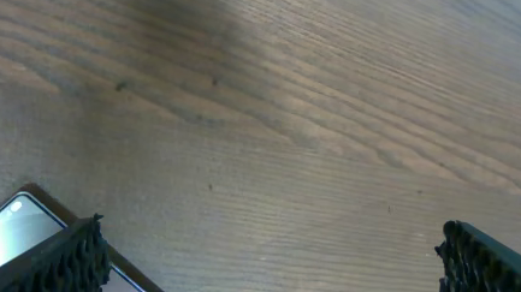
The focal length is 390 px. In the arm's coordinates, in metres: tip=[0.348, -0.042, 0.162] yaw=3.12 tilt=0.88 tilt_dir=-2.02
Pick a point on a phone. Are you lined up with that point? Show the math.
Phone: at (23, 224)
Going straight down, the gripper lands at: (156, 236)
Gap right in the image ≈ -0.070 m
Gap up in the image ≈ 0.005 m
Image right, in the arm's axes = (cos(yaw), sin(yaw)) = (cos(3.12), sin(3.12)) = (-1.000, 0.022)
Image up, in the arm's axes = (-sin(yaw), cos(yaw)) = (-0.022, -1.000)
Move = gap right × image right + gap up × image up = -0.070 × (-1.000, 0.022) + 0.005 × (-0.022, -1.000) = (0.070, -0.007) m
Target = tip + move = (0.348, -0.042) + (0.070, -0.007) = (0.418, -0.049) m
Distance to move = √(0.070² + (-0.007)²) = 0.070 m
Lined up (within 0.02 m)? 0.070 ≥ 0.02, so no
